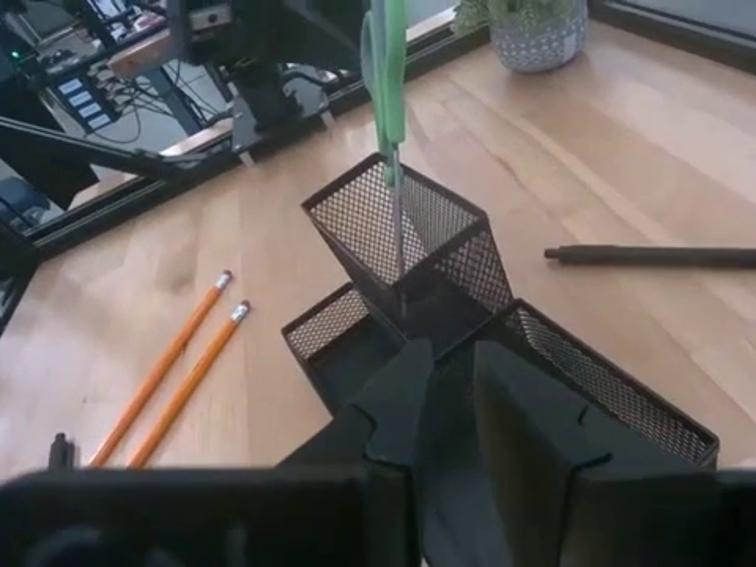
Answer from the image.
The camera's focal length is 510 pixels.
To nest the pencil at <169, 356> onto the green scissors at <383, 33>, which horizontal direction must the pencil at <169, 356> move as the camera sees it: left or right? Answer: Right.
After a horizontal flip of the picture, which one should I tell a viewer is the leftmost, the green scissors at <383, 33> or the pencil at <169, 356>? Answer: The green scissors.
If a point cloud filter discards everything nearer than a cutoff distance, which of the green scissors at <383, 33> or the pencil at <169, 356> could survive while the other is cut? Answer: The pencil.
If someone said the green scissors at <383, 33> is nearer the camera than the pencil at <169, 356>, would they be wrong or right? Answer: Right.
